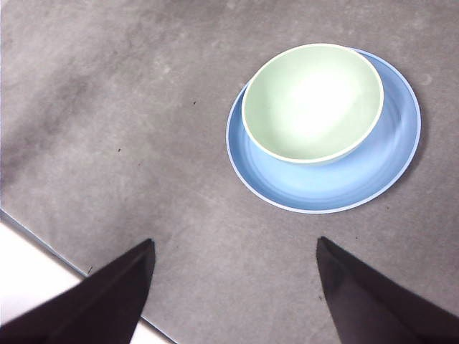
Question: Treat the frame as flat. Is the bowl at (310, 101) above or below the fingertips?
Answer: In the frame, the bowl at (310, 101) is above the fingertips.

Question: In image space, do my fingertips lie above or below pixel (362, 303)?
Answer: The fingertips appear above pixel (362, 303) in the 2D image.

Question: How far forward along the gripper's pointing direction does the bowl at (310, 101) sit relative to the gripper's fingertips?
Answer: Still 286 mm.

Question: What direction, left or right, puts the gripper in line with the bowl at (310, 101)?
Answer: Right, I think.

